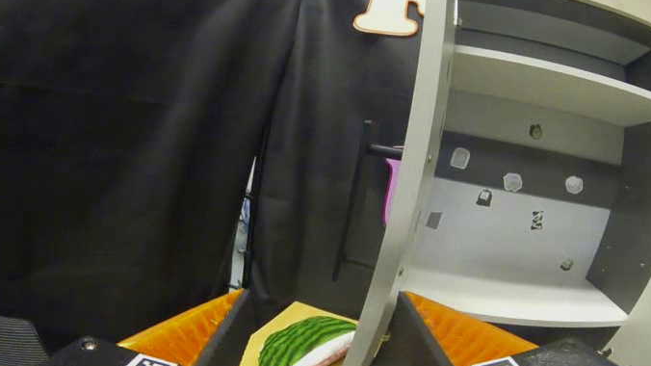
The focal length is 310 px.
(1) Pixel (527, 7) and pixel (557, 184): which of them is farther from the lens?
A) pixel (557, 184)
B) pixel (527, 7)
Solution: A
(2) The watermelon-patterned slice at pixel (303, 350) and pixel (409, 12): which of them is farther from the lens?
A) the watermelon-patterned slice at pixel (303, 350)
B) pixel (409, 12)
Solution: B
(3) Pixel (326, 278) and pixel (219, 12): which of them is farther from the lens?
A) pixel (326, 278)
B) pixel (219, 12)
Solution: A
